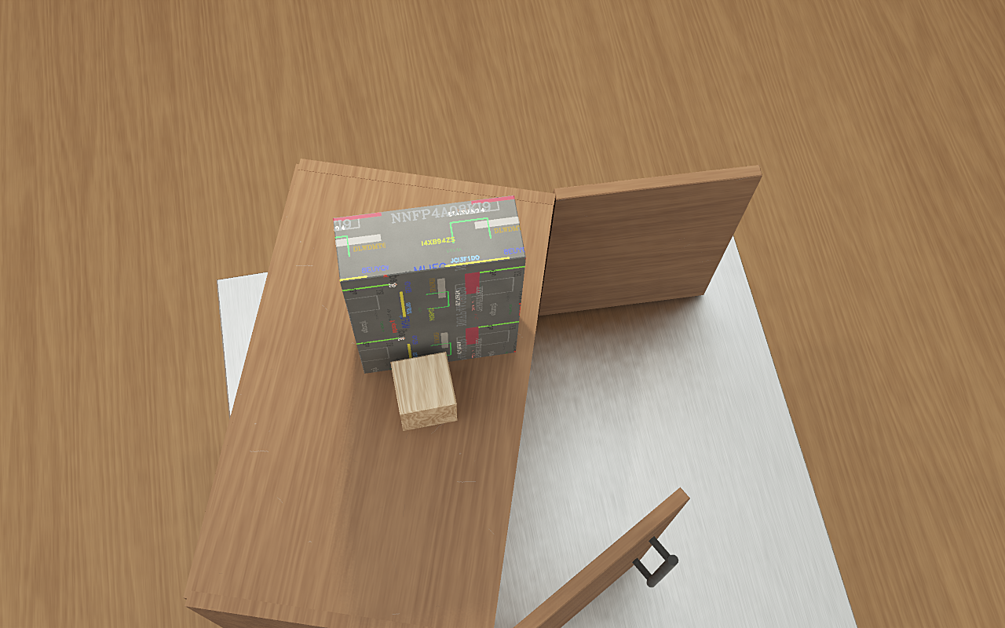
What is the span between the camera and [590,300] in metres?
1.358

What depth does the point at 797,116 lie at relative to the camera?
245.5 cm

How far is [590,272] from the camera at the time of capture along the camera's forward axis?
50.32 inches

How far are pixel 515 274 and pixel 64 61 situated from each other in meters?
1.992

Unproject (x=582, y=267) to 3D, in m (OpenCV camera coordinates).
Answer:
(0.098, -0.057, 1.262)

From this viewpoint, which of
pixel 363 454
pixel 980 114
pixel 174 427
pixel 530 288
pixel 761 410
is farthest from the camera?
pixel 980 114

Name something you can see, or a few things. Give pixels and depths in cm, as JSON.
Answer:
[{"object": "cube", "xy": [424, 391], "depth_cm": 95.3}]

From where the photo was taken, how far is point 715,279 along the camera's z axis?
1.413 metres

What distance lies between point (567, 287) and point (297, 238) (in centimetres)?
38.1

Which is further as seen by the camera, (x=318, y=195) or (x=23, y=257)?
(x=23, y=257)

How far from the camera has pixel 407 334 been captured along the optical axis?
94.2cm

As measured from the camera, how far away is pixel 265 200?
2.324 m

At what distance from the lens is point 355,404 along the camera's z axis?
1.001 meters

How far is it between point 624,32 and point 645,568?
1.698 meters

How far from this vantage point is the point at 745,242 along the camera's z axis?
2.315 meters

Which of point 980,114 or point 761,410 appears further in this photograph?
point 980,114

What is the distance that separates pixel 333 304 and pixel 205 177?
1425 millimetres

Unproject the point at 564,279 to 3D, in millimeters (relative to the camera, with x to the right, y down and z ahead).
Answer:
(77, -43, 1286)
